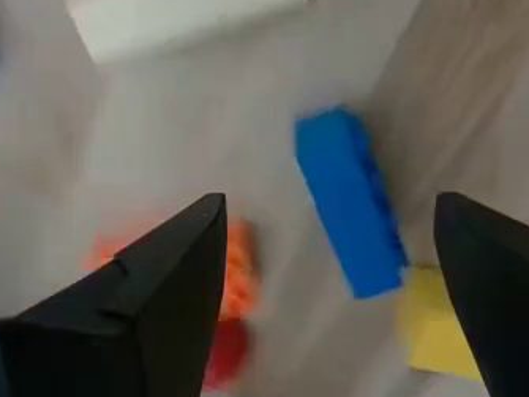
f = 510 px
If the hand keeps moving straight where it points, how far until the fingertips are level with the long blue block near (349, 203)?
The fingertips would draw even with the long blue block near (349, 203) after a forward move of 55 millimetres.
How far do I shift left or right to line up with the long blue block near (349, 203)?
For the fingers to line up with the long blue block near (349, 203), the hand should shift 12 millimetres right.
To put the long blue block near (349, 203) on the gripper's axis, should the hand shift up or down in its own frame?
In the gripper's own frame, the vertical direction toward the long blue block near (349, 203) is down.
